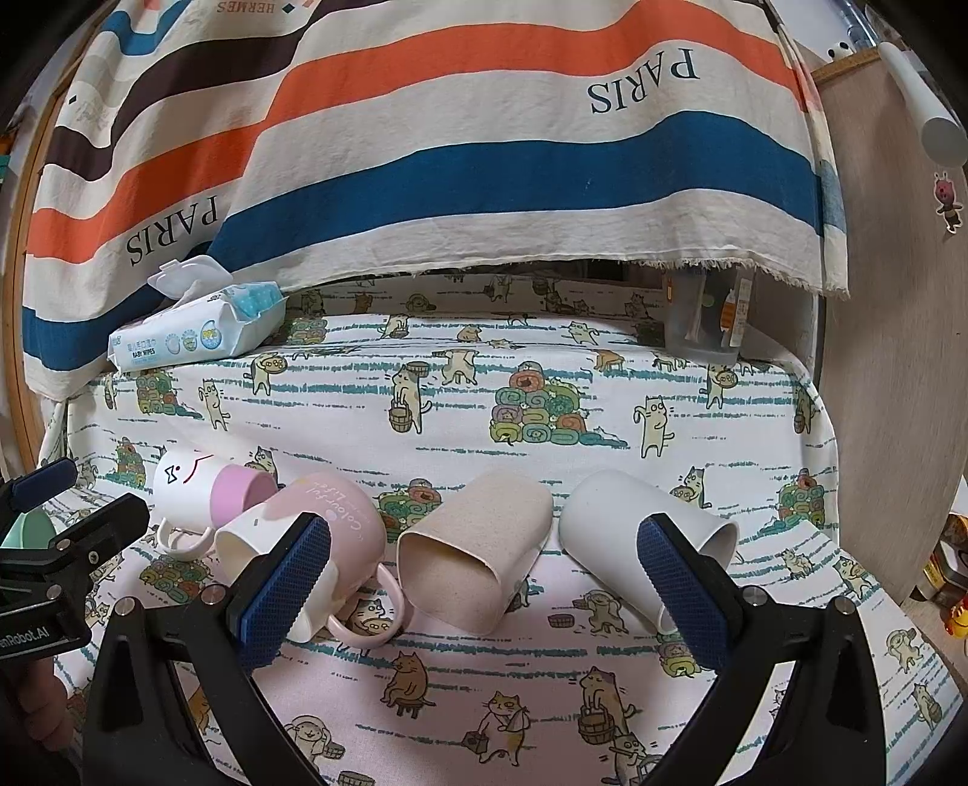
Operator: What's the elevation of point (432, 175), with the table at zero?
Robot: 303 mm
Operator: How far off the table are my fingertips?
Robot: 119 mm
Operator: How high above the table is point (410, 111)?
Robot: 373 mm
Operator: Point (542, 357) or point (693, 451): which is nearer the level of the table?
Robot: point (693, 451)
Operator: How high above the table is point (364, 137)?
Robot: 355 mm
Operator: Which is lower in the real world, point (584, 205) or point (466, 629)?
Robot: point (466, 629)
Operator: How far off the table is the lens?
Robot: 190 mm
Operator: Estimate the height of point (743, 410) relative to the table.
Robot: 112 mm
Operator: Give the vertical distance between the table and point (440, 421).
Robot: 99 mm
